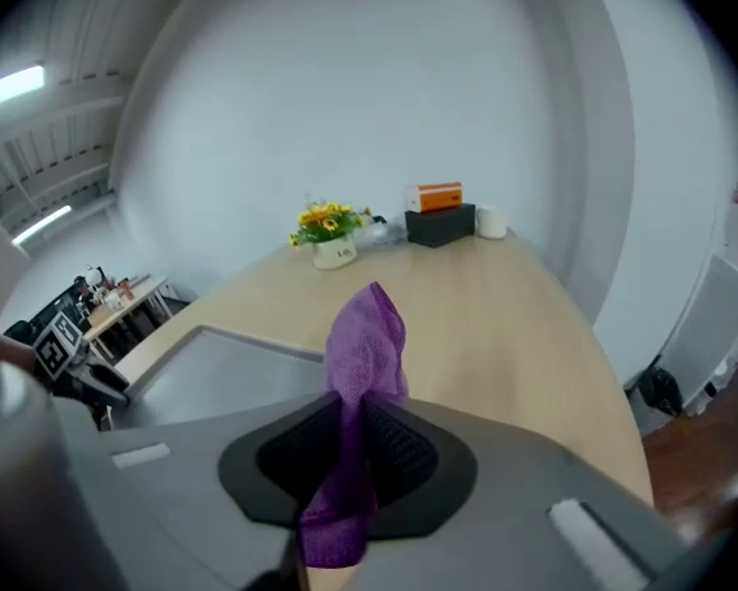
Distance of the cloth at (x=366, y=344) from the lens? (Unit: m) 0.113 meters.
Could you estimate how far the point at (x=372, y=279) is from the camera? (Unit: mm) 442 millimeters.
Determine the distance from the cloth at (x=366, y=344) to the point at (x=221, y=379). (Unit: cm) 25.6 centimeters.
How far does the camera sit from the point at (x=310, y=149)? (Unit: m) 0.714 meters.
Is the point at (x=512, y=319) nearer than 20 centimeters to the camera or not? No.
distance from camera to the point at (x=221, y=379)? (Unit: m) 0.227 meters.
